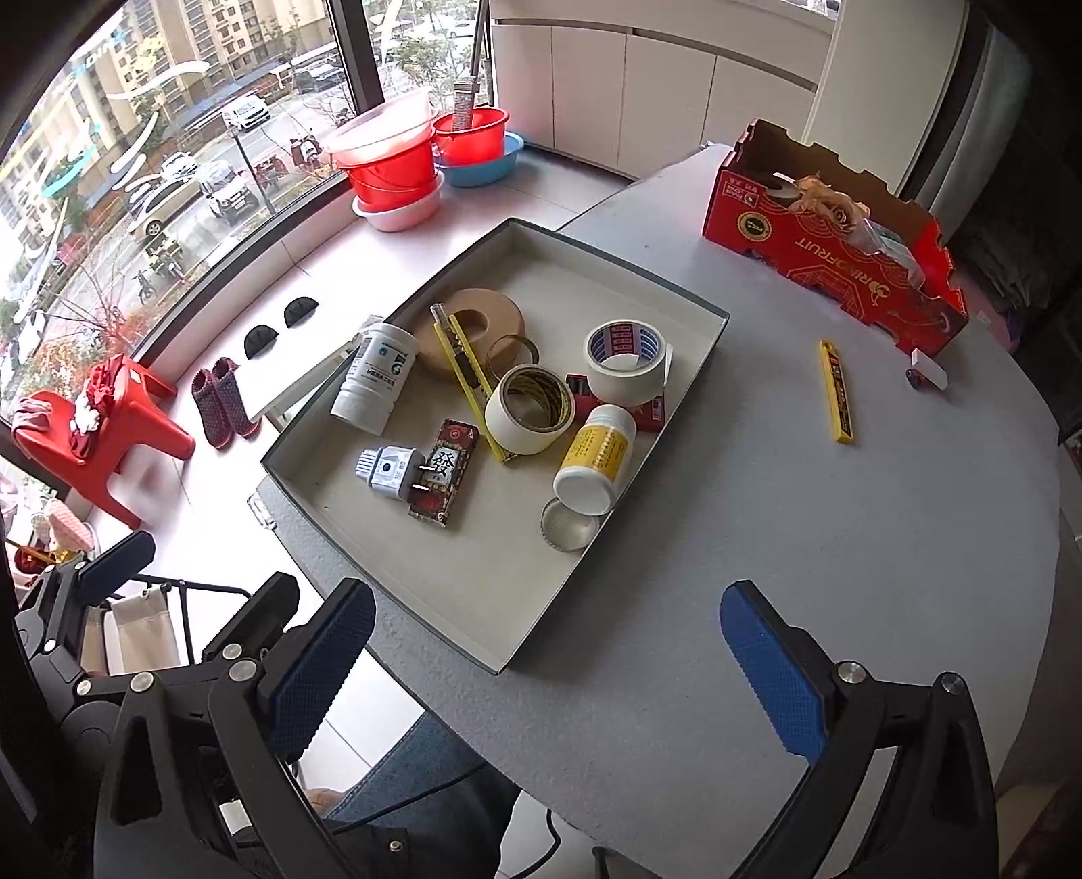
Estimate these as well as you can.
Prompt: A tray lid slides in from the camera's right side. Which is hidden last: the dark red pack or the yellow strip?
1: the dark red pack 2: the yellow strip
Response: 1

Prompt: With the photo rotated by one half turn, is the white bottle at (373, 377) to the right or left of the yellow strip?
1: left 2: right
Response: 2

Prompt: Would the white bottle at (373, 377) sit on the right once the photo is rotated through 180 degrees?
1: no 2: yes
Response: 2

